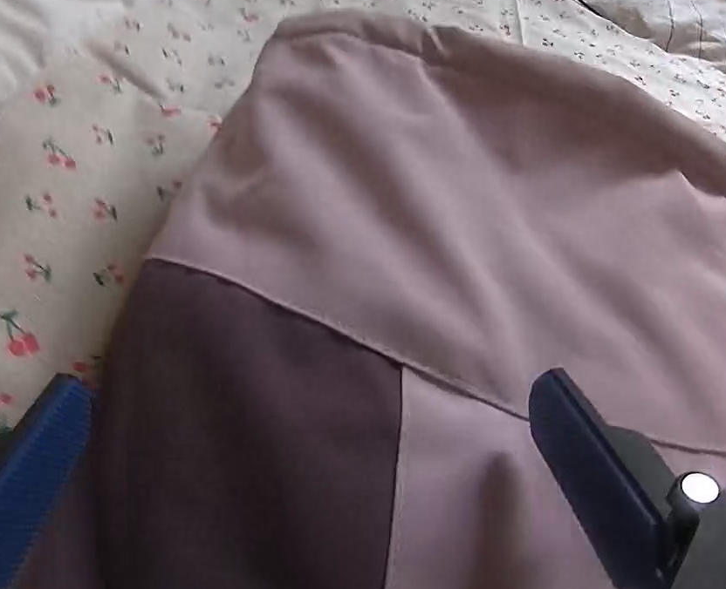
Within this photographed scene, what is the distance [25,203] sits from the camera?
185 mm

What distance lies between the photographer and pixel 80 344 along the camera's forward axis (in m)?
0.176

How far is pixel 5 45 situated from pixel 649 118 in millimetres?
296

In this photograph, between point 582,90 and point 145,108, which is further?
point 145,108

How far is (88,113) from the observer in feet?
0.748

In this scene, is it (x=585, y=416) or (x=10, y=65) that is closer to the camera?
(x=585, y=416)

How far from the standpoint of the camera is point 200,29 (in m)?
0.324

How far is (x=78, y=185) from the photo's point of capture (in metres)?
0.206

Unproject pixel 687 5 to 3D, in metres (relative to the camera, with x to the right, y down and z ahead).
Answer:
(0.467, -0.379, 0.567)

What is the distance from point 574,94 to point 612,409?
0.124 meters

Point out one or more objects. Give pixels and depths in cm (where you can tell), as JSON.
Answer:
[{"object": "large lilac garment", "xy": [524, 210]}, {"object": "cherry-print bedsheet", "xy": [1, 257], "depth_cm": 16.9}, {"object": "dark purple panel", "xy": [253, 431]}]

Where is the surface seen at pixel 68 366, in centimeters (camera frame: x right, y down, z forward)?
(-10.3, 2.8, 16.9)

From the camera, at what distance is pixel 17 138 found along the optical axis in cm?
19.3

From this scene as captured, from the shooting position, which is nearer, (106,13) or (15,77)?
(15,77)

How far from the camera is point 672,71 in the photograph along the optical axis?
1.643 ft

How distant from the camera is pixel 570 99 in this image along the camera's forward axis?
19.3 cm

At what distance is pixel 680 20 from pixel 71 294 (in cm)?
73.6

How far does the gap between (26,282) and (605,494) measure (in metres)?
0.193
